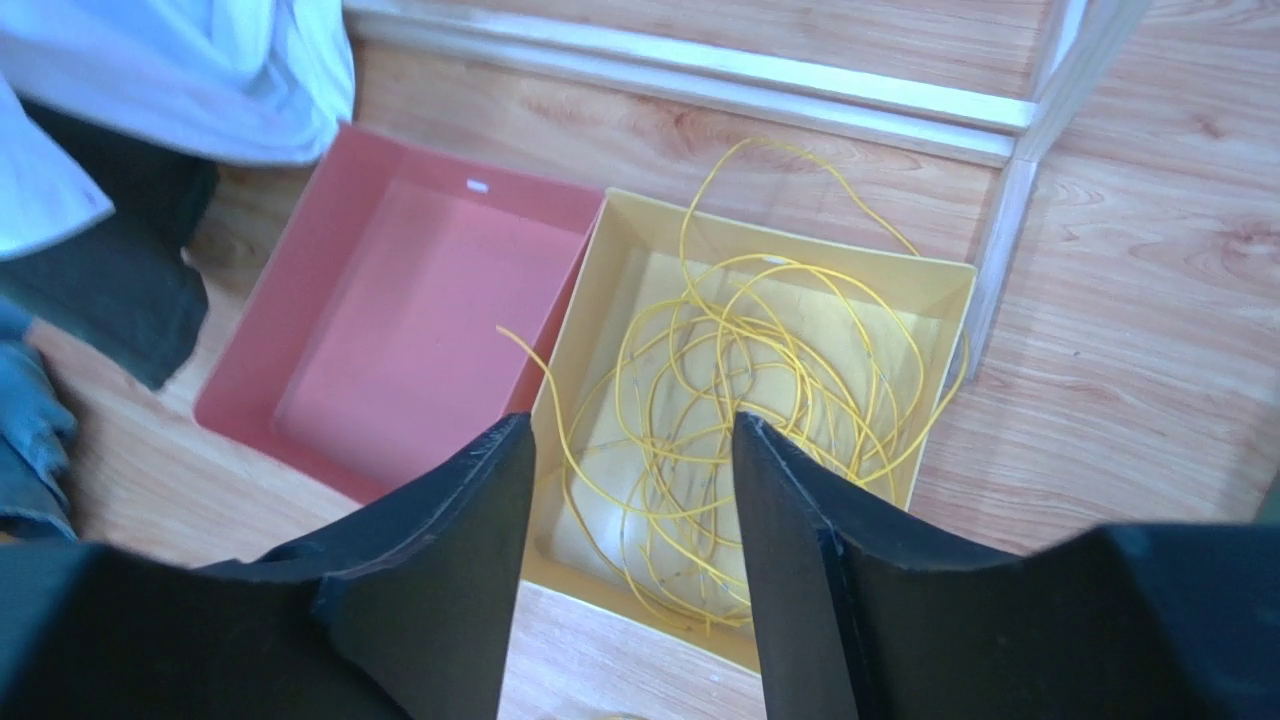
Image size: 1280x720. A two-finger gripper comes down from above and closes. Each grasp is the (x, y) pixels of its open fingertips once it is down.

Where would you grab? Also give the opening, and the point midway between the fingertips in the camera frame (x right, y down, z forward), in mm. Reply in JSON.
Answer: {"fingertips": [[626, 635], [644, 583]], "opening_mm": 27, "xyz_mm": [2, 129, 330]}

